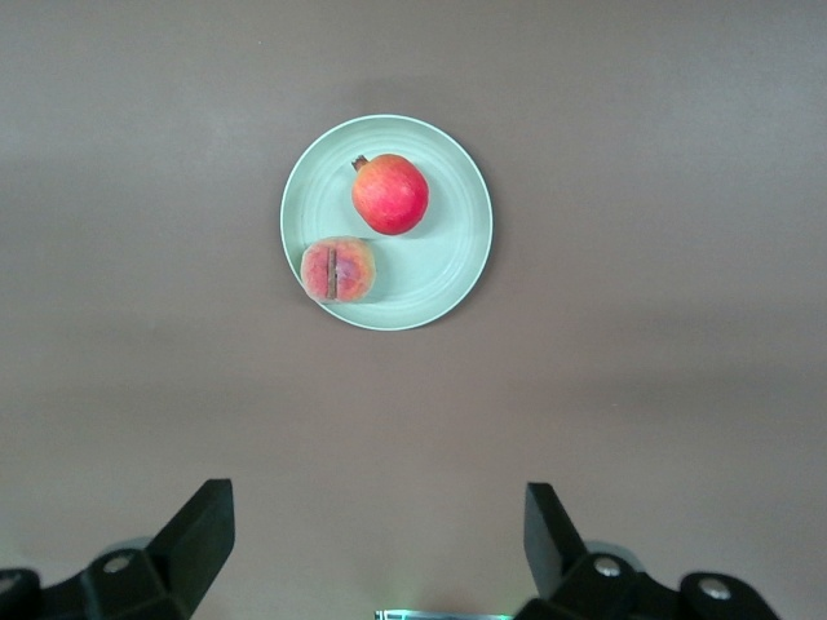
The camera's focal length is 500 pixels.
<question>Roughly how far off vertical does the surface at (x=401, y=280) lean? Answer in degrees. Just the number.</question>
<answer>89</answer>
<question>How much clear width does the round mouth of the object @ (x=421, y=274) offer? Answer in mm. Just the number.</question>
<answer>213</answer>
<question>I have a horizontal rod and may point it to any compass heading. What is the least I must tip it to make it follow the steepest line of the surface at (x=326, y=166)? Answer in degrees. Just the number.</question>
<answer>20</answer>
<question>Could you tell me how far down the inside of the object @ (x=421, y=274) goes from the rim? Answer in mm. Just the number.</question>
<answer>17</answer>
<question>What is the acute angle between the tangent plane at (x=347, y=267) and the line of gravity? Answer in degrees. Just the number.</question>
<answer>71</answer>
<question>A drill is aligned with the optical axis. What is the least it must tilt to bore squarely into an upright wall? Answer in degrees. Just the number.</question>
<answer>77</answer>
